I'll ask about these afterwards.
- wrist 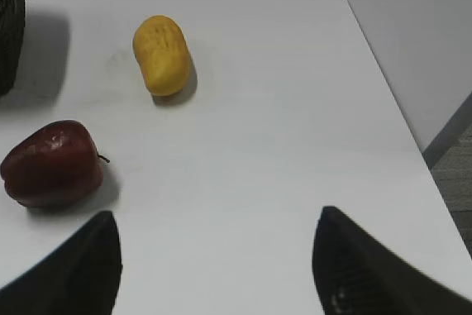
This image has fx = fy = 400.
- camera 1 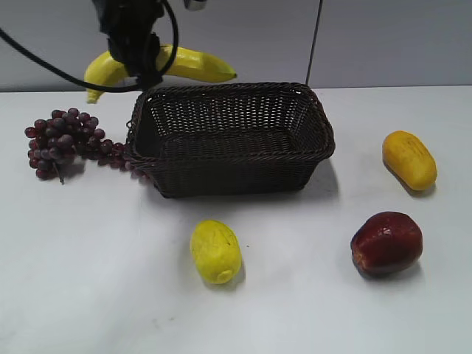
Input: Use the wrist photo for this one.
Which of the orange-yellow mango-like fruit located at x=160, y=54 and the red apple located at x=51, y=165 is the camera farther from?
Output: The orange-yellow mango-like fruit is further.
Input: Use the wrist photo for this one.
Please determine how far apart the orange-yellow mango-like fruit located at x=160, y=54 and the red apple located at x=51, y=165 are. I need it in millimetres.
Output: Approximately 186 mm.
